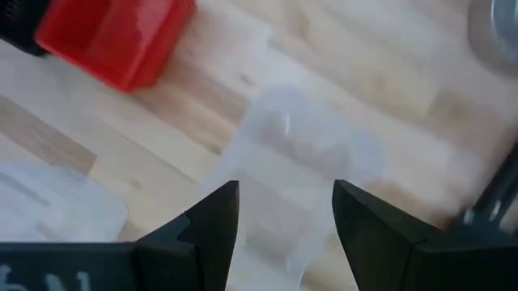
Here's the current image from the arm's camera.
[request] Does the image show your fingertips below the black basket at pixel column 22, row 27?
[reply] Yes.
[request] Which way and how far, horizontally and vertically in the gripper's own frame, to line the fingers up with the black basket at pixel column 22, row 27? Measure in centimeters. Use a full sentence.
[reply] The sideways and vertical offset from the gripper's axis to the black basket at pixel column 22, row 27 is 28.6 cm to the left and 8.0 cm up.
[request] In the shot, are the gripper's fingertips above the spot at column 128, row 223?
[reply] Yes.
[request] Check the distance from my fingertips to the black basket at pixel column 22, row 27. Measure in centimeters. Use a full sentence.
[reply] Distance from the claw tips to the black basket at pixel column 22, row 27 is estimated at 37.7 cm.
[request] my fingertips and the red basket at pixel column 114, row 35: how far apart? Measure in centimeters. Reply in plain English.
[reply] Straight-line range from the fingertips to the red basket at pixel column 114, row 35: 34.3 cm.
